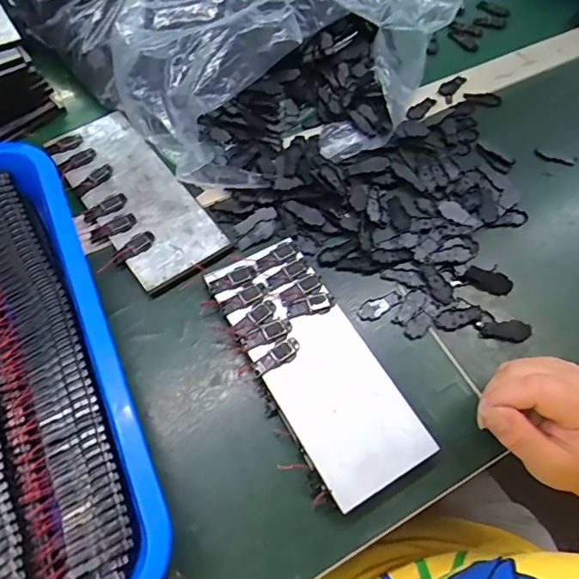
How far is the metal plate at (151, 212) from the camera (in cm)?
43.6
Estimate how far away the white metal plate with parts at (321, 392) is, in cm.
37.0
